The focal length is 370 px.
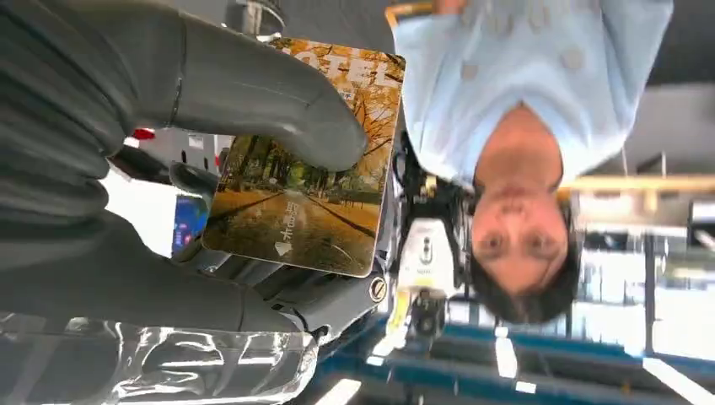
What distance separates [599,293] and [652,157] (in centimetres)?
243.1

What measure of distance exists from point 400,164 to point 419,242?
1.494 ft

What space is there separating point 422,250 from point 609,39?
1294 millimetres

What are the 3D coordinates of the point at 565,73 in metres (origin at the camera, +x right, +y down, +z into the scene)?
(0.351, -0.223, 0.612)

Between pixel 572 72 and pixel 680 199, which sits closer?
pixel 572 72

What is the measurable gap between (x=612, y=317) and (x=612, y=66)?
14.038ft

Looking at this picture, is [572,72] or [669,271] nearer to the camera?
[572,72]

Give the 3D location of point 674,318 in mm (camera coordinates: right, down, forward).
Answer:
(3241, 1161, 3701)

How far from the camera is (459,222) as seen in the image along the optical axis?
73.07 inches

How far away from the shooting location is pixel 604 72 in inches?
24.00

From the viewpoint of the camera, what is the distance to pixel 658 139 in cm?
205.0

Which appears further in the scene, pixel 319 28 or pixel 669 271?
pixel 669 271

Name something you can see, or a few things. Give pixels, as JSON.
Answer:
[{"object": "card", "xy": [307, 159]}]

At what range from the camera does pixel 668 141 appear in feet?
6.69

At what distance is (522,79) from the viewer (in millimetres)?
628

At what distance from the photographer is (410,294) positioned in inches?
71.36

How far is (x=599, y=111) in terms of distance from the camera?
0.62 metres

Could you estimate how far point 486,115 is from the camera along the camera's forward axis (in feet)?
2.16
